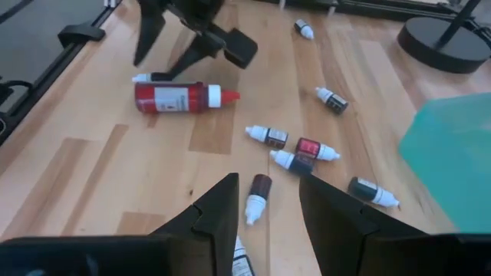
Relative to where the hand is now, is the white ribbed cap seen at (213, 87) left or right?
Left
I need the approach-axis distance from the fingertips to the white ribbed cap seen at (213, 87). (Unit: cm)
21 cm
